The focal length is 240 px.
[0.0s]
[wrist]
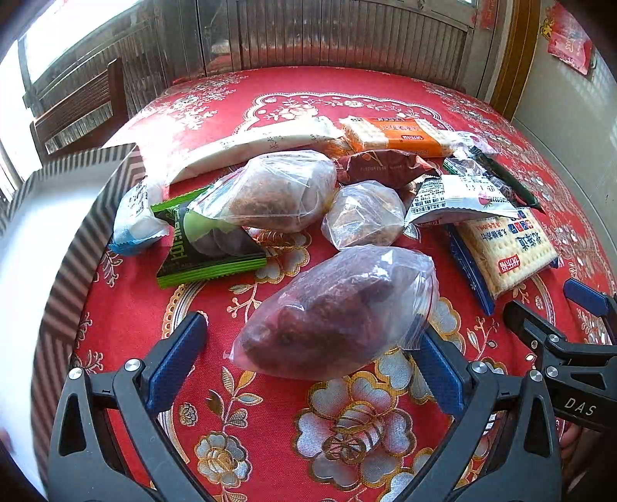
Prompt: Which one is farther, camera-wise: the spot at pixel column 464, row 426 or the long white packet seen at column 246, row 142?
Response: the long white packet seen at column 246, row 142

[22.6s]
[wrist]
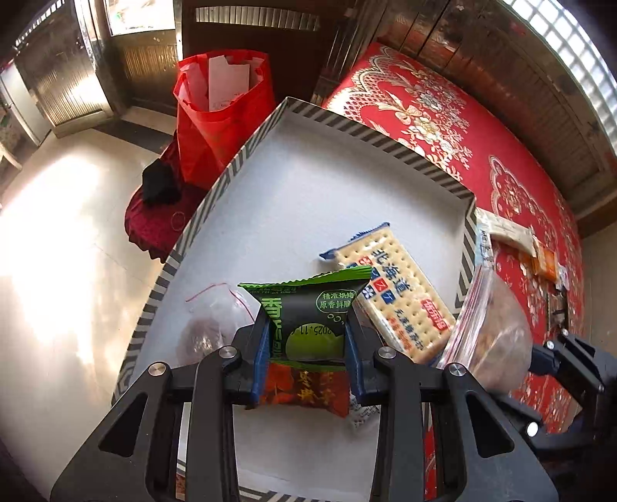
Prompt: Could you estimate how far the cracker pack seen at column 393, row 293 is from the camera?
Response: approx. 0.162 metres

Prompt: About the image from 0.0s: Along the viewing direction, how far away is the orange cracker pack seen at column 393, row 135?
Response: approx. 0.185 metres

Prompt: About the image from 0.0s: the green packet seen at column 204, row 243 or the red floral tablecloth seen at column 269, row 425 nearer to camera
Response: the red floral tablecloth

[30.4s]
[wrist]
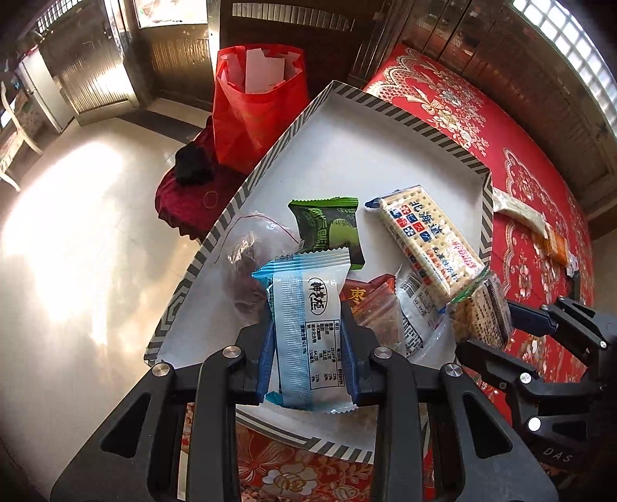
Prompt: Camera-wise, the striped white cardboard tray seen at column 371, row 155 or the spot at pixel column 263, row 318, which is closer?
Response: the spot at pixel column 263, row 318

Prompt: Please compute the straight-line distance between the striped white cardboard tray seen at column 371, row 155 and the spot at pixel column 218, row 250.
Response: approx. 0.183 metres

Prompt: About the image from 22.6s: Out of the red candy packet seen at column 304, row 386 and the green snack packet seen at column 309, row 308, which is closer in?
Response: the green snack packet

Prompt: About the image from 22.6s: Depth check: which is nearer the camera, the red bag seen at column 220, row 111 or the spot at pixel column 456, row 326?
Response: the spot at pixel column 456, row 326

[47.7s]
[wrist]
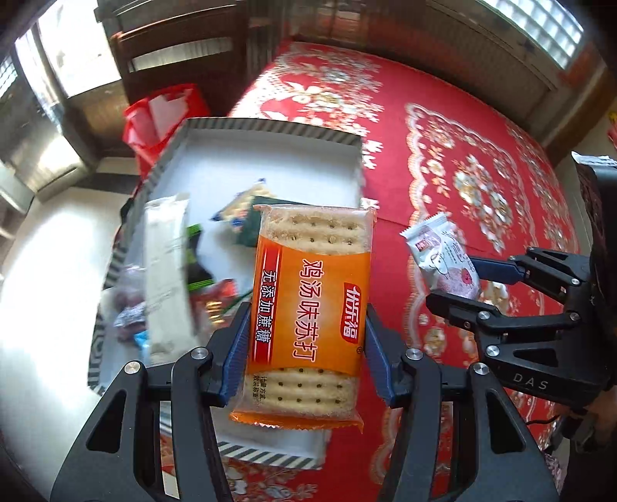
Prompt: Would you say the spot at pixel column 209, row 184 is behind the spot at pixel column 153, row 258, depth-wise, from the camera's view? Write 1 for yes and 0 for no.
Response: 1

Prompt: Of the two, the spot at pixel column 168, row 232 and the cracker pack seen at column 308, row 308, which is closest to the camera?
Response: the cracker pack seen at column 308, row 308

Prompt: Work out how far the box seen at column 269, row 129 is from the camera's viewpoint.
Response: approx. 0.256 metres

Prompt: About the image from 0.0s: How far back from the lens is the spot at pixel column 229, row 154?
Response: approx. 0.179 metres

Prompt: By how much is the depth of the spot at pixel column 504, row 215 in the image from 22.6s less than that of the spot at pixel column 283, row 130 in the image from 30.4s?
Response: 0.178 metres

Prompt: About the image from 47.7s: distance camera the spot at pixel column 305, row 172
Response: approx. 0.261 metres

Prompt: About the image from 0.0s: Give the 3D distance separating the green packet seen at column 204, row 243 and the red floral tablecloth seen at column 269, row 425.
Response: approx. 0.094 metres

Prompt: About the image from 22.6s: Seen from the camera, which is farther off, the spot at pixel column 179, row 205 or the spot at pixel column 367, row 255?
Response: the spot at pixel column 179, row 205

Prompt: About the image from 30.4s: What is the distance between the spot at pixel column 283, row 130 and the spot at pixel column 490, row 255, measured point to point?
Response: approx. 0.431 metres

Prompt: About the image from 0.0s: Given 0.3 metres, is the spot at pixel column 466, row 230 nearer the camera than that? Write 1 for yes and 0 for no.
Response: 1

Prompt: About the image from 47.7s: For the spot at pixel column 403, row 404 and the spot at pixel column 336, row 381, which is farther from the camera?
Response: the spot at pixel column 336, row 381

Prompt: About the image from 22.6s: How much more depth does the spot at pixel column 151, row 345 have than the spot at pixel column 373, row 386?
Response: approx. 0.073 metres

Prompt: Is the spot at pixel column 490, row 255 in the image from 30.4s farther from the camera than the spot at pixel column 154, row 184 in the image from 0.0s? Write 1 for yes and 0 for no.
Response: 1

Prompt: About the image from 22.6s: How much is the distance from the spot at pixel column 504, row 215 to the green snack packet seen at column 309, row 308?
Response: approx. 0.359 metres

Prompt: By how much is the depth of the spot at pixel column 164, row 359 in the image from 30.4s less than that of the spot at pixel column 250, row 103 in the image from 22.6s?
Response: 0.200 metres

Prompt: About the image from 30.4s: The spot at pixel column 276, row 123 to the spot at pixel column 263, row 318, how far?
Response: approx. 0.426 metres

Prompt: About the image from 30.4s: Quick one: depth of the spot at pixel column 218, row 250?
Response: approx. 0.177 metres

